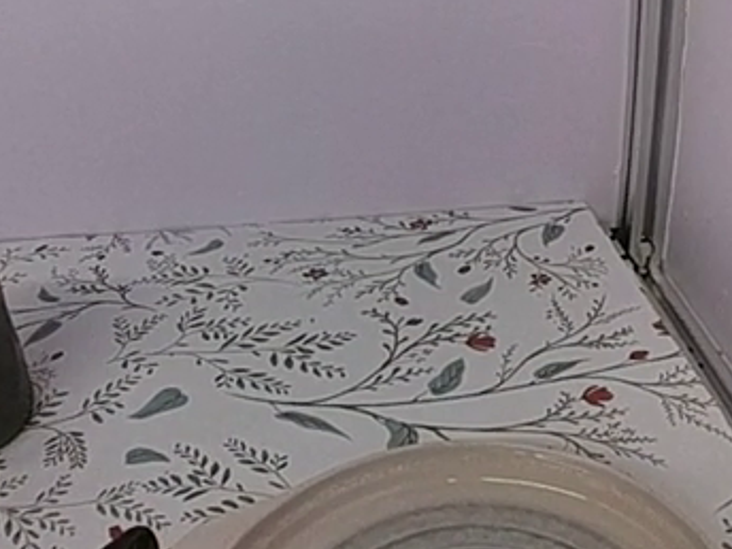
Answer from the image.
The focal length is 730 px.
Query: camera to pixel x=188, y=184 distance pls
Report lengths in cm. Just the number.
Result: 52.0
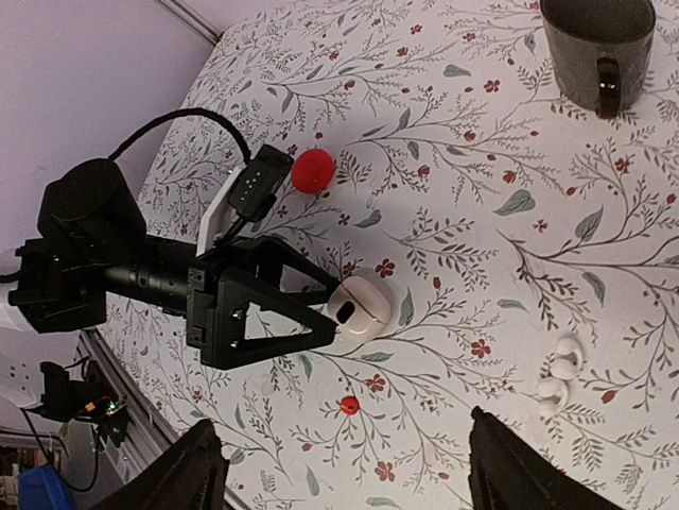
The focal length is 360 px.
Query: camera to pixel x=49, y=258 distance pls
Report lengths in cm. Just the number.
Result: 22.6
